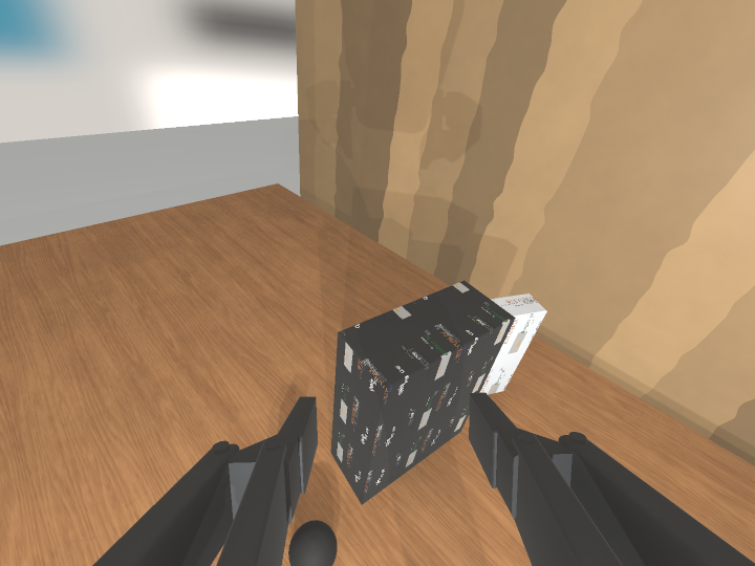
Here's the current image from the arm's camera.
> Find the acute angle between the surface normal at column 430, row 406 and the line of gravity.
About 90°
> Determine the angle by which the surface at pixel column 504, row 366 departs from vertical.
About 0°
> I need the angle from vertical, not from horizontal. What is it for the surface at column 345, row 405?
About 0°
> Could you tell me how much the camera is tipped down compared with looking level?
About 37°
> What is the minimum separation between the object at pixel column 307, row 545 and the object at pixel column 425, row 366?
About 3.8cm
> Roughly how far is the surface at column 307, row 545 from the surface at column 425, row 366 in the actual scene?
About 17.6cm
